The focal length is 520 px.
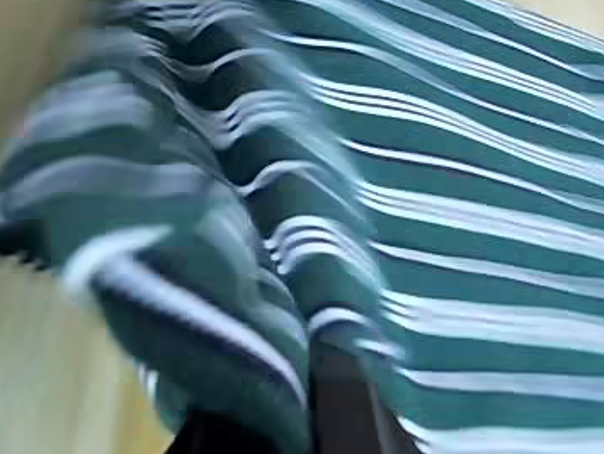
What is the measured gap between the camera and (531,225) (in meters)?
0.202

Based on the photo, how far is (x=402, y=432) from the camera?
66mm

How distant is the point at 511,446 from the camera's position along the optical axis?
0.136m

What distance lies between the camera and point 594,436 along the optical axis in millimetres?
146
